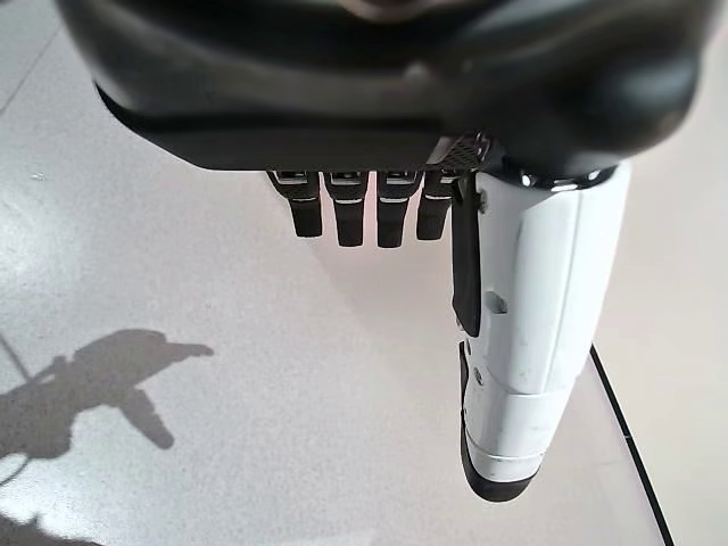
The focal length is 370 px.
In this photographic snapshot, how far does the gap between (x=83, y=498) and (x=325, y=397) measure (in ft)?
1.27

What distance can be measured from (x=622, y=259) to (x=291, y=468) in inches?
57.14

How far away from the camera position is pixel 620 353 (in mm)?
1454

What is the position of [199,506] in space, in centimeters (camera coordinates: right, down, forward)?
(-24.8, 33.6, 52.2)

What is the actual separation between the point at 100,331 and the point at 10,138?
34.1 cm

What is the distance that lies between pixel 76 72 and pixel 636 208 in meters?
1.76

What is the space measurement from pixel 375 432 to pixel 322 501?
0.572 feet

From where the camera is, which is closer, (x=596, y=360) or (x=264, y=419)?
(x=264, y=419)

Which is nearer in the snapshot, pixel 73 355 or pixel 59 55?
pixel 73 355

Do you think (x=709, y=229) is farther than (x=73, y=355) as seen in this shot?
Yes

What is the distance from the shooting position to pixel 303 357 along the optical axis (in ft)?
2.42

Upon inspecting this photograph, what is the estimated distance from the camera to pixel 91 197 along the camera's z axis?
606 mm

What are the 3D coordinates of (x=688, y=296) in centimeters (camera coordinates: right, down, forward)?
(109.8, 9.8, 130.1)

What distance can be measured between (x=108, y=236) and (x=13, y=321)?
174mm

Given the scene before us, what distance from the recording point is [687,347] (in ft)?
4.20

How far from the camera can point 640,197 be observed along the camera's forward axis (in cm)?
144.2

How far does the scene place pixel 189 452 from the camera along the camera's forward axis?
542 mm

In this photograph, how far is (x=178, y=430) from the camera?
54.4cm

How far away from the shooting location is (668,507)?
1.24 meters

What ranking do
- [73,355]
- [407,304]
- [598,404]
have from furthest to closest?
[598,404]
[407,304]
[73,355]

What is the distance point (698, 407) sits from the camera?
123.5 centimetres

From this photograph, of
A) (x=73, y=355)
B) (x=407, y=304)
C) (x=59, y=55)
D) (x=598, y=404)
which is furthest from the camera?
(x=598, y=404)

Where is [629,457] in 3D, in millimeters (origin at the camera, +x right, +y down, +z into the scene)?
(988, 738, 1443)
